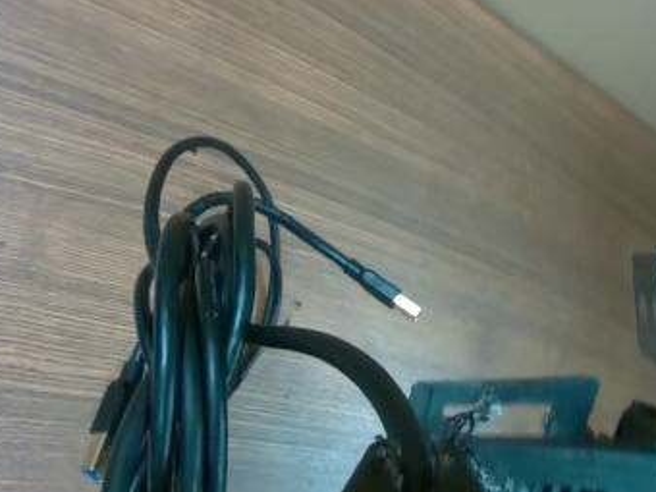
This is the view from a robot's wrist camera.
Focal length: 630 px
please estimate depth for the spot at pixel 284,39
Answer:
The spot at pixel 284,39 sits about 44.7 cm away.
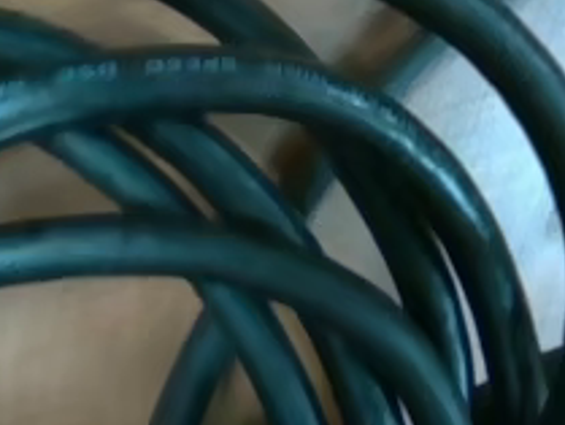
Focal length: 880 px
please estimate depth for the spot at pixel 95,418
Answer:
The spot at pixel 95,418 sits about 10.1 cm away.
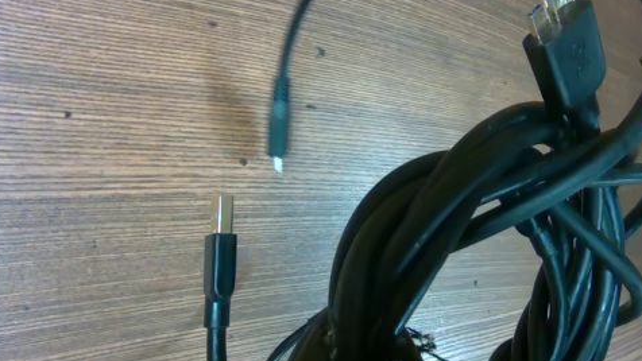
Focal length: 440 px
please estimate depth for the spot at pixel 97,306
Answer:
The spot at pixel 97,306 sits about 23.3 cm away.
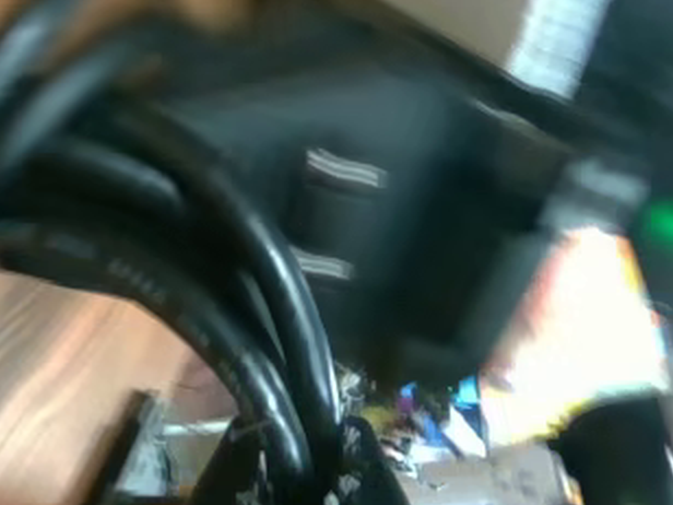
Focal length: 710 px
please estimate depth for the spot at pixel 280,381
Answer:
The spot at pixel 280,381 sits about 8.5 cm away.
